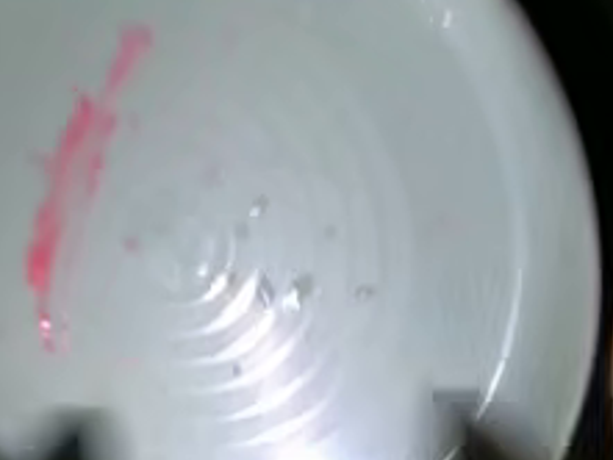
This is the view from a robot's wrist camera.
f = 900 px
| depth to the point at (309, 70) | 7.3 inches |
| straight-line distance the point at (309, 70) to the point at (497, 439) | 3.2 inches |
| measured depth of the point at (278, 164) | 7.6 inches |
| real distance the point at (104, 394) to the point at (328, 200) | 3.0 inches |
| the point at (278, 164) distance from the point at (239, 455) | 2.7 inches |
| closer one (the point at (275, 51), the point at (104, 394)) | the point at (275, 51) |
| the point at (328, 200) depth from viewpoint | 7.5 inches |
